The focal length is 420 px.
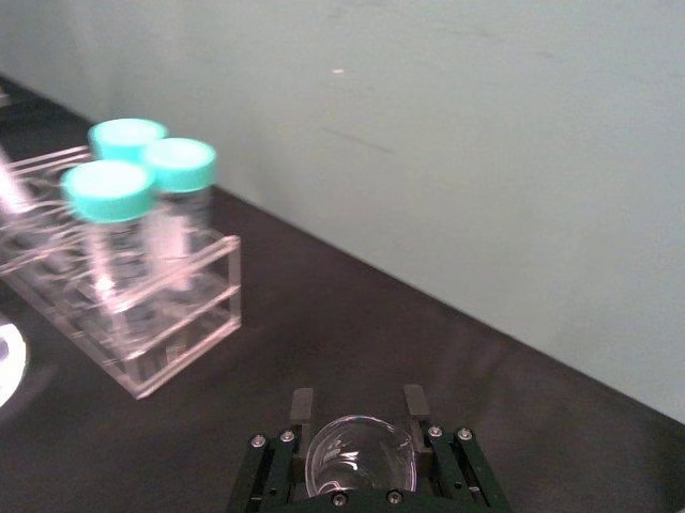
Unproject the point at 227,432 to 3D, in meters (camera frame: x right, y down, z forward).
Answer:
(-0.059, 0.092, 0.219)

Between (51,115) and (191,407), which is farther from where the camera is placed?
(51,115)

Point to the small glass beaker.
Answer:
(361, 463)

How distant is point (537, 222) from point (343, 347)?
0.15 m

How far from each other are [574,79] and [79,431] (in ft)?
1.02

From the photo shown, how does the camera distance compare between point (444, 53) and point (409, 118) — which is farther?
point (409, 118)

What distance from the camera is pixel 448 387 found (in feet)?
0.84

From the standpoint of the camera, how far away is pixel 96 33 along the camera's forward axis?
42.2cm

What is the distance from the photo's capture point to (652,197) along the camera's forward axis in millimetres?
224

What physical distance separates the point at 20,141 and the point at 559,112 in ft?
1.54

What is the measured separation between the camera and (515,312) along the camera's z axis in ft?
0.99

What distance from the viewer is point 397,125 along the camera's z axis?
0.29m

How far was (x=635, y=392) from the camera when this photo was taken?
27.9cm

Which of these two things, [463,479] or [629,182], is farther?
[629,182]

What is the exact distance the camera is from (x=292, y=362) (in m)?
0.26

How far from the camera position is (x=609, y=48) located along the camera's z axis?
0.672ft

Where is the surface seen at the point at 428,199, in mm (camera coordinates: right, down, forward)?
(62, -41, 299)

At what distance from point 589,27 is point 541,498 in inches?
9.38
